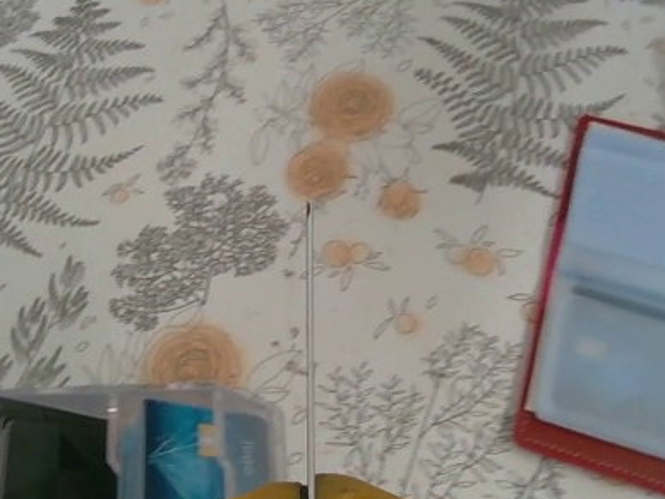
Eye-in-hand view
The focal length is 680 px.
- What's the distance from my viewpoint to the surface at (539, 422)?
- About 254 mm
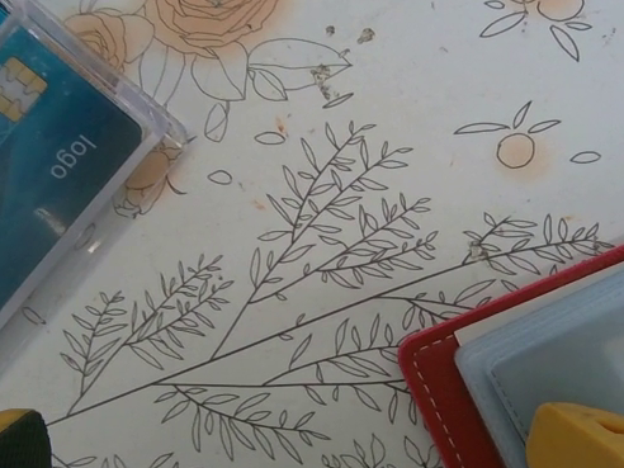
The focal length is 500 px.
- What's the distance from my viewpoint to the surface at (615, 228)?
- About 112 mm
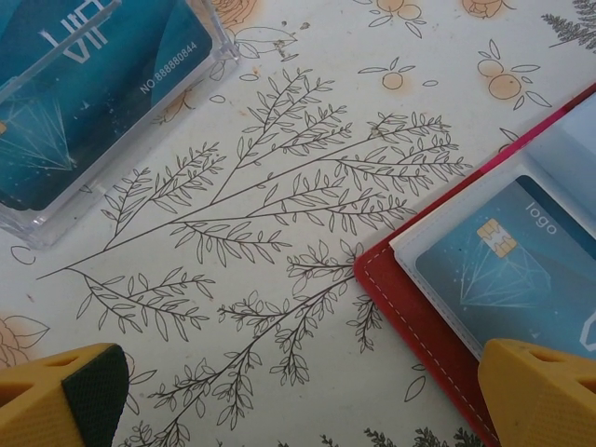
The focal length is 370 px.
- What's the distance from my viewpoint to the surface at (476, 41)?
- About 149 mm
